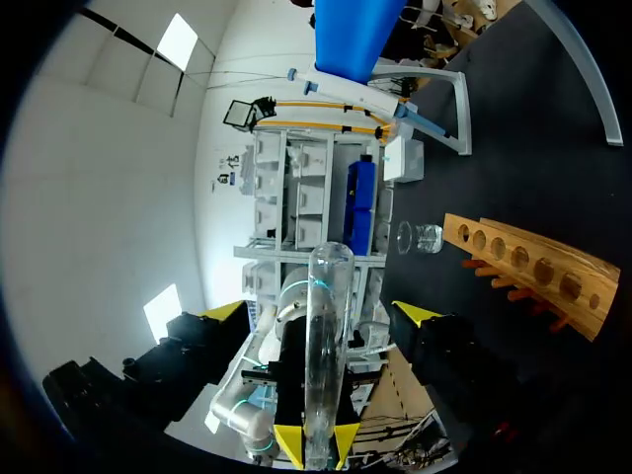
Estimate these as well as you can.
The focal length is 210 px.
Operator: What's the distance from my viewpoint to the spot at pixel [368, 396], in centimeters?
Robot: Estimated at 250.0 cm.
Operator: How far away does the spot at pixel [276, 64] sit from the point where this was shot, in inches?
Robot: Maybe 77.8 in.
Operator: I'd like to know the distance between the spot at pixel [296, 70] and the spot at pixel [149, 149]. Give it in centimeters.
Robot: About 205.8 cm apart.
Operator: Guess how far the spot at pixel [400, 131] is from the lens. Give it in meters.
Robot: The spot at pixel [400, 131] sits about 0.523 m away.
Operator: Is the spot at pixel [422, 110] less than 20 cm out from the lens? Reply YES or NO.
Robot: NO
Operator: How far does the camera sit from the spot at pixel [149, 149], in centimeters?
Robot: It's 137.3 cm away.
